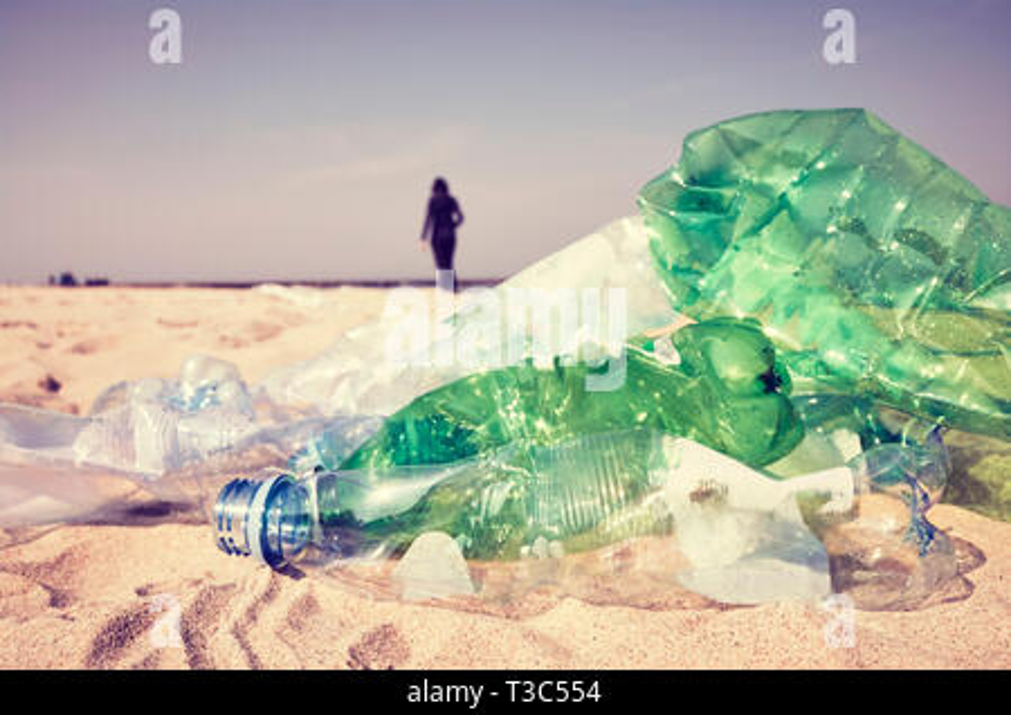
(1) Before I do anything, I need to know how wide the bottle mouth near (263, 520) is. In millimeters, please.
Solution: 27 mm
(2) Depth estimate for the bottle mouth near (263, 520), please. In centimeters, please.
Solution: 23.1 cm
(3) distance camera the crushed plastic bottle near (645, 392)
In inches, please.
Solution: 10.9 in
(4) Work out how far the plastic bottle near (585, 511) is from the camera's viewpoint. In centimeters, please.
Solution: 25.6 cm
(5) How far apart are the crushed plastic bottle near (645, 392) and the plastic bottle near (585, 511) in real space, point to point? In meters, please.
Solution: 0.047 m
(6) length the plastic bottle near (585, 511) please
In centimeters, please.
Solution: 21.5 cm
